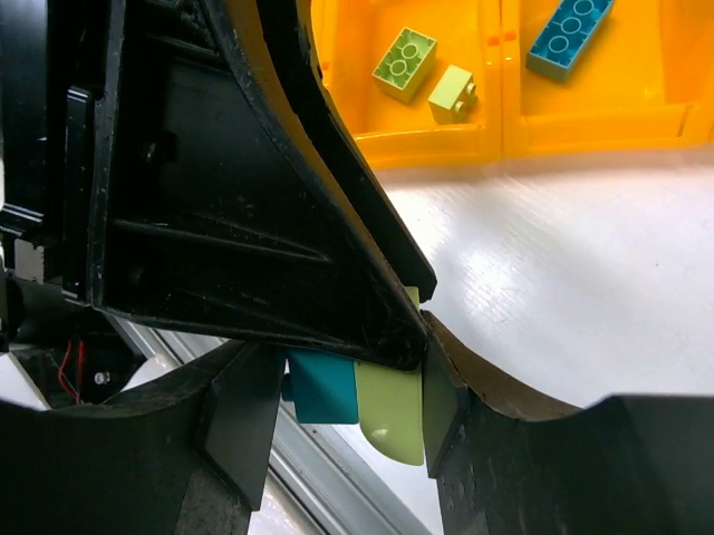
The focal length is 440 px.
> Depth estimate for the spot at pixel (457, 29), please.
35.8 cm
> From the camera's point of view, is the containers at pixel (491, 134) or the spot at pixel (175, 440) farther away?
the containers at pixel (491, 134)
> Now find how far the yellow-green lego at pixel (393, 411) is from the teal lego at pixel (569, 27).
31.6 cm
